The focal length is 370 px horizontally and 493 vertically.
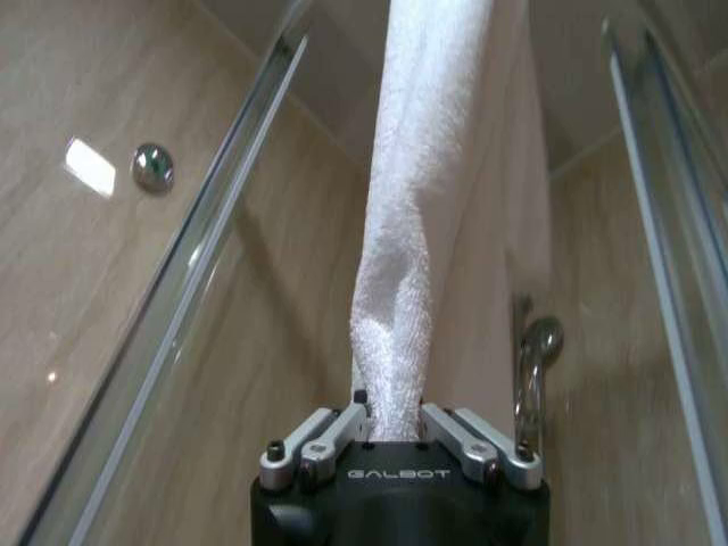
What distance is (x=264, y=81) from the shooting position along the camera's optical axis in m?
0.706

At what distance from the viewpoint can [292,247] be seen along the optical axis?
1139 millimetres

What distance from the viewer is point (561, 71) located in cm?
101.8

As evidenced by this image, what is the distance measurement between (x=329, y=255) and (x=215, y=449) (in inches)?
21.78

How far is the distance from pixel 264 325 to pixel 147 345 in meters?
0.593

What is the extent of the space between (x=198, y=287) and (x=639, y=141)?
59.8cm

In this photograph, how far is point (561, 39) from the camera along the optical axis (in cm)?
97.0

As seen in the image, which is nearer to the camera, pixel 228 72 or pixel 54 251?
pixel 54 251

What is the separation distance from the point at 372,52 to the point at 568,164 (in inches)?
26.39

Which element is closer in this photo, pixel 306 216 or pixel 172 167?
pixel 172 167

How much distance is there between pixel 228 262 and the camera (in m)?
0.992

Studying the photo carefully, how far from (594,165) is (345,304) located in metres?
0.822

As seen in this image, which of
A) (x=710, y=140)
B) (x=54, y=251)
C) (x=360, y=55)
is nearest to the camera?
(x=710, y=140)

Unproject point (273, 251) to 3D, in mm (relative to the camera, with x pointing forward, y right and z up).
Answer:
(1094, -274, 56)

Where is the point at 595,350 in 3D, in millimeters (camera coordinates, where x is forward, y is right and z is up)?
(896, 559, -136)

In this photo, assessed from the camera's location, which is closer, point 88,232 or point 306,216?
point 88,232

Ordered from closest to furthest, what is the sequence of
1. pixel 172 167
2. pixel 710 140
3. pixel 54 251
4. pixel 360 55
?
1. pixel 710 140
2. pixel 54 251
3. pixel 172 167
4. pixel 360 55

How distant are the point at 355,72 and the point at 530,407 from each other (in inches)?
35.76

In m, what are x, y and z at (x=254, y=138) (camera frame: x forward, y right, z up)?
(0.601, -0.182, 0.169)

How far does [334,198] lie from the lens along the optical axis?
4.260 ft

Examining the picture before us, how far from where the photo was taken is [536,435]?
0.918 meters

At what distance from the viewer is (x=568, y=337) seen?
970 mm

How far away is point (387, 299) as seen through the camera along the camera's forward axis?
21.7cm
